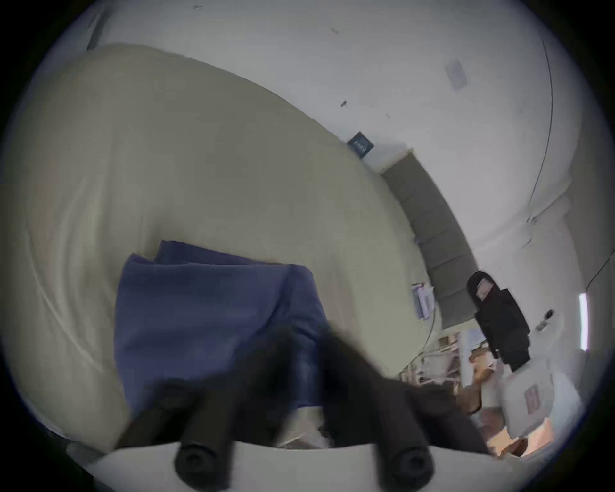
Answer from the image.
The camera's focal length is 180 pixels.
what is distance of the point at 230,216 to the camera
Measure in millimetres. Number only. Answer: 235
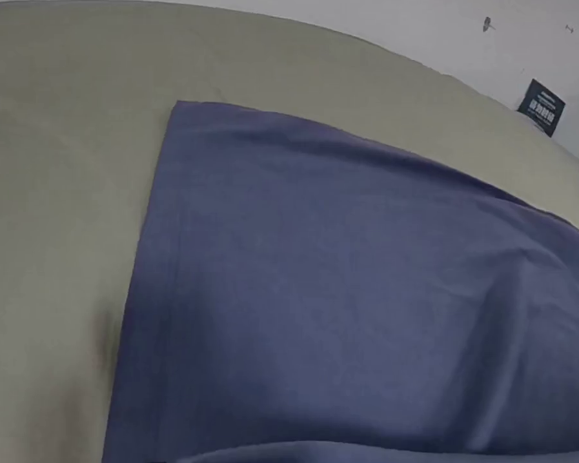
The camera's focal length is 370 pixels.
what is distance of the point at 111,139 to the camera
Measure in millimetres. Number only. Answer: 227
